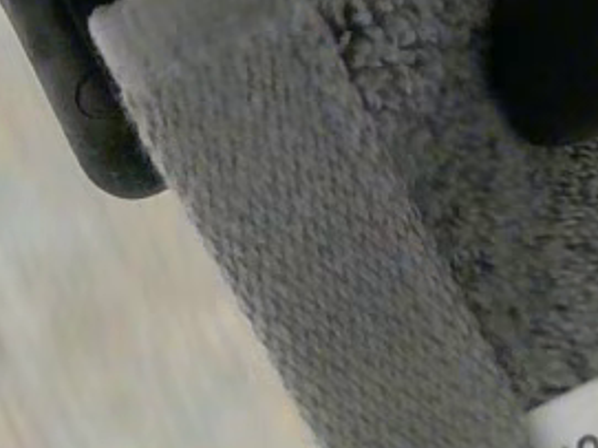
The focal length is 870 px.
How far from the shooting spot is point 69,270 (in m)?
0.573

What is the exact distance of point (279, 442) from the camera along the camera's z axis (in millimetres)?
586

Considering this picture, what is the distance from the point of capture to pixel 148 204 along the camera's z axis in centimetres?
58.0

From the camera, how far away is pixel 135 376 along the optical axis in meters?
0.576

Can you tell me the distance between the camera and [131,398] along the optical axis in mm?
576

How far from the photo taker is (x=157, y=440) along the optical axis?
0.577 m
